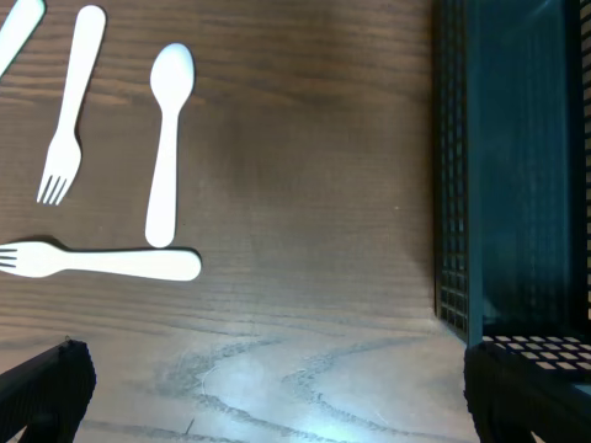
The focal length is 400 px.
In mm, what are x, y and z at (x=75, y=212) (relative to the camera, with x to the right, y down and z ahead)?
(-171, -7, 300)

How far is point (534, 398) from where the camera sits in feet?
0.23

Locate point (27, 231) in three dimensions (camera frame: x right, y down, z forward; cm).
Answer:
(-20.9, 0.8, 29.7)

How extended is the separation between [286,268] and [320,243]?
3.3cm

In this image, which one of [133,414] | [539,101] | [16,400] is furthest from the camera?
[539,101]

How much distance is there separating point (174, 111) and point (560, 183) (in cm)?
30.4

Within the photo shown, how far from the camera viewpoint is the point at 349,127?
31.5cm

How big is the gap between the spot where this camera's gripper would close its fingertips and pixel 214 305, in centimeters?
21.7

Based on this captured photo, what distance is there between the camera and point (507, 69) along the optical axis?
321mm

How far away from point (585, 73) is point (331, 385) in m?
0.30

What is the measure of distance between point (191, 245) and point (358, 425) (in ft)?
0.61

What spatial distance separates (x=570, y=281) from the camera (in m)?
0.31

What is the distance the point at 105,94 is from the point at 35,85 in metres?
0.06

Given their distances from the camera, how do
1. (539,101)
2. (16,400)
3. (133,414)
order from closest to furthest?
(16,400)
(133,414)
(539,101)

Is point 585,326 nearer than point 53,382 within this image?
No

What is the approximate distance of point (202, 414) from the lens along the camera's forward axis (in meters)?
0.30

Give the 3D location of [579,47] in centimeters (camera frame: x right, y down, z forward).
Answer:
(21.7, -13.4, 31.7)

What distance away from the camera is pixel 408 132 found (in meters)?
0.32

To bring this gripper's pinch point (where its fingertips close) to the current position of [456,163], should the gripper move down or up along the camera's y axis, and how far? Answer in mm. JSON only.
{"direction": "up", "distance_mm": 72}

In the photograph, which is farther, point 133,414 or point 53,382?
point 133,414

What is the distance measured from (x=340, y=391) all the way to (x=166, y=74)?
0.28 m

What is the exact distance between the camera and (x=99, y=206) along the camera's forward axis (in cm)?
30.1

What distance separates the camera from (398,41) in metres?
0.32

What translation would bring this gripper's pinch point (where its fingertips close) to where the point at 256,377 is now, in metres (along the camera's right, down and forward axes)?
(-0.023, 0.084, 0.207)

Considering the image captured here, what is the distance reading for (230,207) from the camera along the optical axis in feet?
1.01

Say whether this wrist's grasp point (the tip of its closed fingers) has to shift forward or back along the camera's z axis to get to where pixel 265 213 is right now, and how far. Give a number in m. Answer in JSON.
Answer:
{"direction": "forward", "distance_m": 0.213}

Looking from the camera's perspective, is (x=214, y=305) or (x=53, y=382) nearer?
(x=53, y=382)
